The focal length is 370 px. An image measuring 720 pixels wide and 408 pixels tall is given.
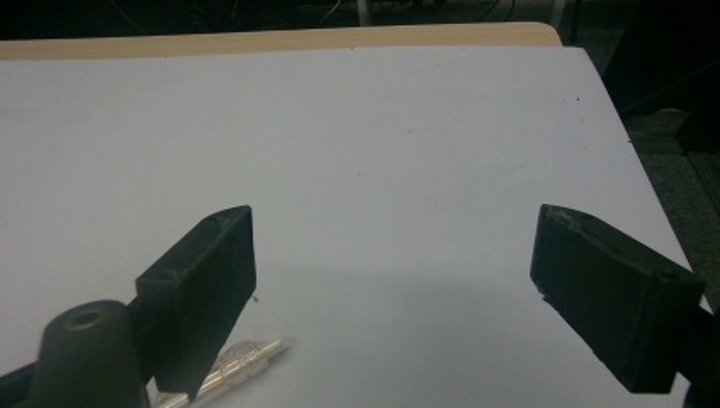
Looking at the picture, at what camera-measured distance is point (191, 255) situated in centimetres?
7.0

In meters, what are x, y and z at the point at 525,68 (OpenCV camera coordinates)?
(0.133, -0.107, 0.293)

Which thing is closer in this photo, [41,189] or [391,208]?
[391,208]

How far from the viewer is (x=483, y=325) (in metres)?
0.164

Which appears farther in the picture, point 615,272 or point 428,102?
point 428,102

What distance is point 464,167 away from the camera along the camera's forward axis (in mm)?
229

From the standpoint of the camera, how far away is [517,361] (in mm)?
153

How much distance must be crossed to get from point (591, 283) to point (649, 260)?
12 millimetres

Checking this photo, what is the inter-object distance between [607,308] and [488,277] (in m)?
0.106

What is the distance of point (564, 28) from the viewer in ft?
4.795

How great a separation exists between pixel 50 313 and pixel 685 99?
4.354 feet

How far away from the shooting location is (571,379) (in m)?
0.146

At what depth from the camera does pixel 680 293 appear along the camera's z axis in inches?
2.49

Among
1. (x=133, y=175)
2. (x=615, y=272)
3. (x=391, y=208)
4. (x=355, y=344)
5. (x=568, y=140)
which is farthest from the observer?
(x=133, y=175)

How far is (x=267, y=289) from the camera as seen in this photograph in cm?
18.8

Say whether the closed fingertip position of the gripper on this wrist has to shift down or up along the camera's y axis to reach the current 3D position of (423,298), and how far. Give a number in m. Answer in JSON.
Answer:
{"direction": "down", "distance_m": 0.039}

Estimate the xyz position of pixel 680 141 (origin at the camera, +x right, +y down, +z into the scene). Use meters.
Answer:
(0.899, -0.172, 1.026)

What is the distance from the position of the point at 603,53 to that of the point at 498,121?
142.6 cm

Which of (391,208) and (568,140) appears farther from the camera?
(568,140)

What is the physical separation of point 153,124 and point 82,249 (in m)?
0.120

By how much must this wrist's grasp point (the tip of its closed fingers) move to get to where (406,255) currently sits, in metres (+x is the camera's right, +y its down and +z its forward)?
(0.016, 0.021, 0.080)

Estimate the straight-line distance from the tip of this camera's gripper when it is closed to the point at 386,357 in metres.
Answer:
0.077

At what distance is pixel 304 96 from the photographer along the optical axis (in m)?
0.302

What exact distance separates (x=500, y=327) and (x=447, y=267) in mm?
37

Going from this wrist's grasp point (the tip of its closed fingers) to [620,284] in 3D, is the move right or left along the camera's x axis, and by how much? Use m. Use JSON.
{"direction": "right", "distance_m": 0.042}

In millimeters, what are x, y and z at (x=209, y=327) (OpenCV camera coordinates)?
(-29, 24, 72)

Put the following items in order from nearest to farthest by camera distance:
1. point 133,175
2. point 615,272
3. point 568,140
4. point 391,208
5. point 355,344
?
point 615,272 < point 355,344 < point 391,208 < point 568,140 < point 133,175
